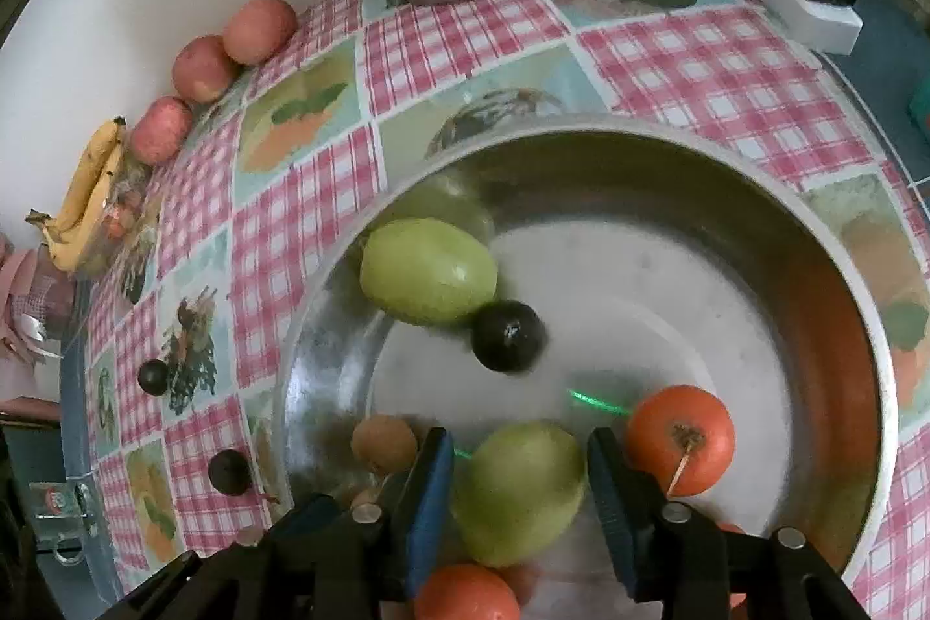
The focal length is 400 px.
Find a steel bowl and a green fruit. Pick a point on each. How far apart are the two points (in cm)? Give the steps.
Steel bowl: at (665, 264), depth ≈ 14.5 cm
Green fruit: at (423, 270), depth ≈ 13.0 cm
Offset in the image plane ≈ 8.9 cm
Depth offset = 14.5 − 13.0 = 1.5 cm
Distance = √(offset in the image plane² + depth offset²) = √(8.9² + 1.5²) = 9.0 cm
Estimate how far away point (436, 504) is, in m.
0.09
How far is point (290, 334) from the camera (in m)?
0.15
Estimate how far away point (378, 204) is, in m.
0.14
